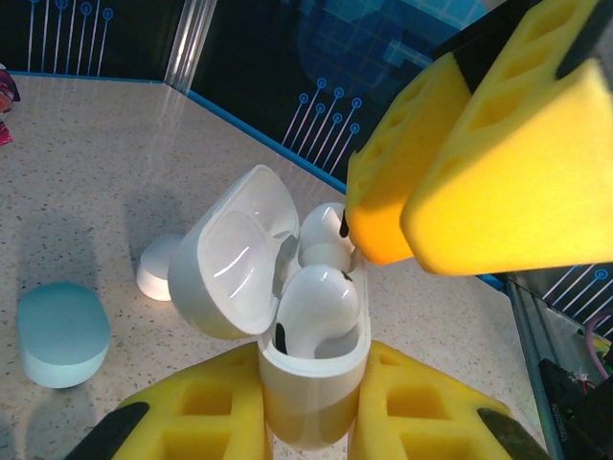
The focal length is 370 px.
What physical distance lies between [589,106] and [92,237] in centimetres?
31.7

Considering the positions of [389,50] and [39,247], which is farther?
[389,50]

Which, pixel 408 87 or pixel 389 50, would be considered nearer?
pixel 408 87

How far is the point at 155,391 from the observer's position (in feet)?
0.212

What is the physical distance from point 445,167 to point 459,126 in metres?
0.012

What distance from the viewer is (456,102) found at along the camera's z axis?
0.351 ft

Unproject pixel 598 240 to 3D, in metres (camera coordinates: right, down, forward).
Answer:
(0.048, 0.002, 0.061)

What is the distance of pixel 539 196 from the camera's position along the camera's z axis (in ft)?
0.201

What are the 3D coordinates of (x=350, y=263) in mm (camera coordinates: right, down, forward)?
(10, 8, 85)

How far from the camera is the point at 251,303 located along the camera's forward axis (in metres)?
0.065

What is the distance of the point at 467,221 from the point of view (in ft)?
0.217

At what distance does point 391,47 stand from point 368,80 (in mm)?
62

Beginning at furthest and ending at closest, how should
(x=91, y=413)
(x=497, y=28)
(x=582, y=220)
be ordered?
(x=91, y=413) > (x=497, y=28) > (x=582, y=220)

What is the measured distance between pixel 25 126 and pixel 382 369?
446 mm

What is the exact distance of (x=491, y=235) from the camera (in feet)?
0.216

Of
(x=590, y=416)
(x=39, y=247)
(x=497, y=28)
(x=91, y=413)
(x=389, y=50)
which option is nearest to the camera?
(x=497, y=28)

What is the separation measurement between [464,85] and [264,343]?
0.093m

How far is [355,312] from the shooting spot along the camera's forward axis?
0.218 feet

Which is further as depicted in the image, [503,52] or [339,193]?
[339,193]

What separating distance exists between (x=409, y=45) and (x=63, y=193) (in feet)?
1.751

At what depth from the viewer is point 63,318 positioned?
19.8 cm

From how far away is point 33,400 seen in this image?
7.25 inches

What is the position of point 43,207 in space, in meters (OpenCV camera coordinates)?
(-0.210, -0.018, 0.295)
